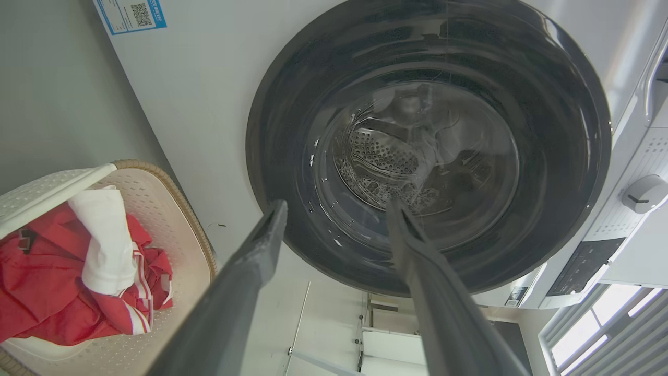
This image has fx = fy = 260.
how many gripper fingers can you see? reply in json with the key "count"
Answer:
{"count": 2}
Quick check: how far is the basket at (186, 261) from point (112, 197)? Answer in a sentence.
Answer:
Between the basket at (186, 261) and point (112, 197), the distance is 17.1 cm.
Is the basket at (186, 261) in excess of 100 cm from the lens? Answer yes or no.
Answer:
no
distance from camera to point (130, 105)? Answer in a sentence.
Answer:
Point (130, 105) is at a depth of 44.1 cm.
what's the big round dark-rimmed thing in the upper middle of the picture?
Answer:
it's the door of a front-loading washing machine.
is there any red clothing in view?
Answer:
yes, there is
